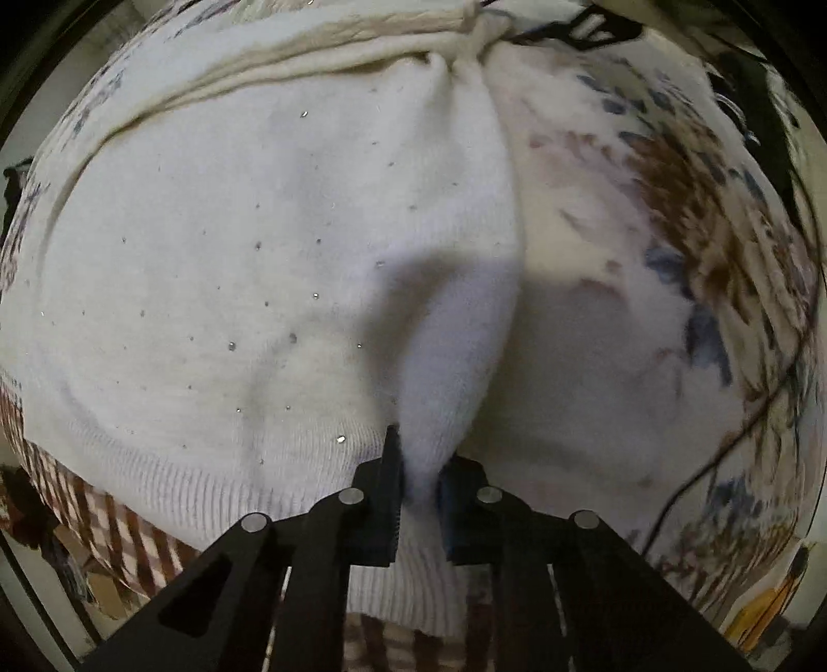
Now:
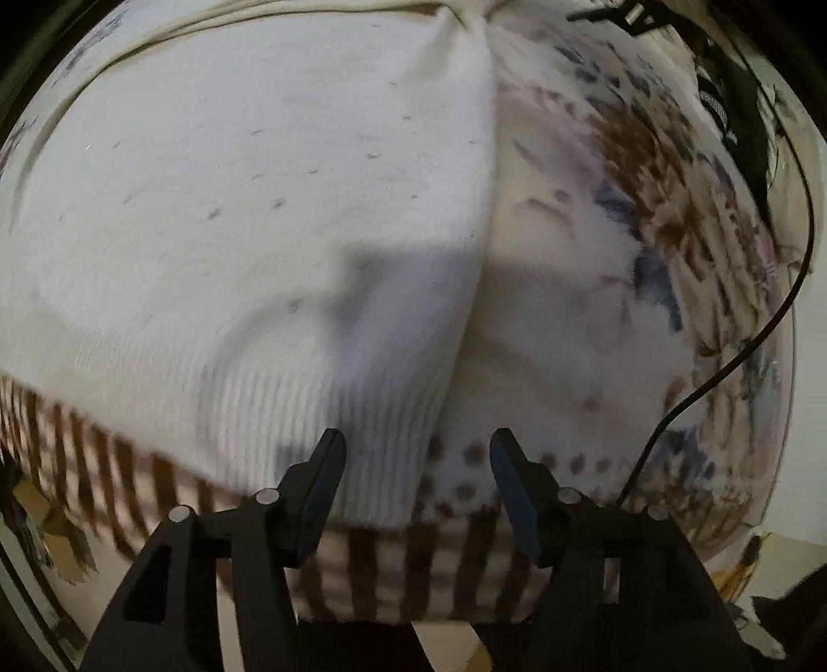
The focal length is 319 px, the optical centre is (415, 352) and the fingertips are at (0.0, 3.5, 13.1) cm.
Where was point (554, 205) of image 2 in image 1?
[607, 280]
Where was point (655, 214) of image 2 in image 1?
[702, 261]
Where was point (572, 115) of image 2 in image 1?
[611, 160]
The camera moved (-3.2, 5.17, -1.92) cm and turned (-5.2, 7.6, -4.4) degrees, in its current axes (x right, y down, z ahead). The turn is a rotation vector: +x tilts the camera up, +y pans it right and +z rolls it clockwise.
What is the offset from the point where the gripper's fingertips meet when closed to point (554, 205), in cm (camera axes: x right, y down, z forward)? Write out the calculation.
Match in image 1: (607, 280)
Lens distortion: too large to triangulate
Estimated depth ≈ 14.6 cm
Right of the camera ≈ 7.5 cm
Down from the camera ≈ -7.9 cm
From the fingertips = (right, down, depth) − fingertips = (7.5, -7.9, 14.6) − (0.0, 3.5, 13.1) = (7.5, -11.4, 1.5) cm
Between the fingers? no
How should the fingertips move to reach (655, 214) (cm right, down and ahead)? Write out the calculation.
Match in image 1: (702, 261)
Lens distortion: too large to triangulate
Estimated depth ≈ 15.9 cm
Right of the camera ≈ 16.8 cm
Down from the camera ≈ -9.6 cm
From the fingertips = (right, down, depth) − fingertips = (16.8, -9.6, 15.9) − (0.0, 3.5, 13.1) = (16.8, -13.1, 2.8) cm
Between the fingers? no
